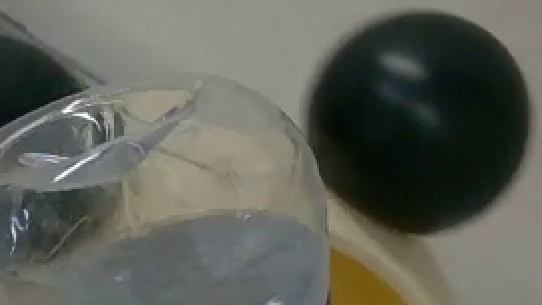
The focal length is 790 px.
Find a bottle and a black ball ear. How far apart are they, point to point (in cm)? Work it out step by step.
Bottle: at (133, 237), depth ≈ 11.2 cm
Black ball ear: at (418, 117), depth ≈ 23.1 cm
Offset across the image ≈ 7.9 cm
Depth offset = 23.1 - 11.2 = 11.9 cm
Distance = √(offset across the image² + depth offset²) = √(7.9² + 11.9²) = 14.3 cm
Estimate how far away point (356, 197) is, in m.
0.25
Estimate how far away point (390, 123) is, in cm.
23.5
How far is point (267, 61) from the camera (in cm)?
66.1
